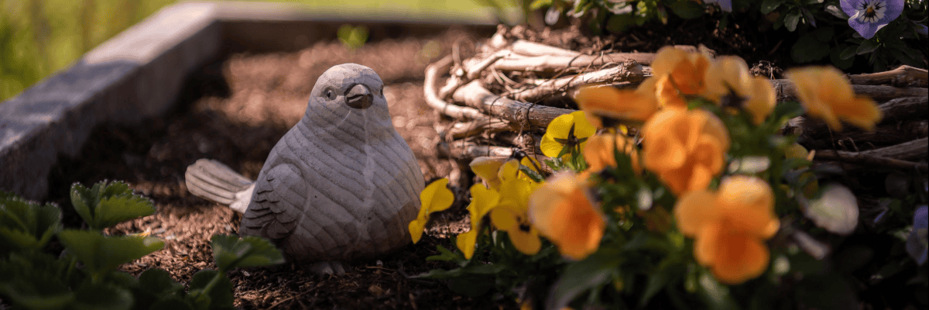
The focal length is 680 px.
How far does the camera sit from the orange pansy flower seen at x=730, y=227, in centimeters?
33 centimeters from the camera.

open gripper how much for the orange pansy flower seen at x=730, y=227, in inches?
Something like 2 inches.

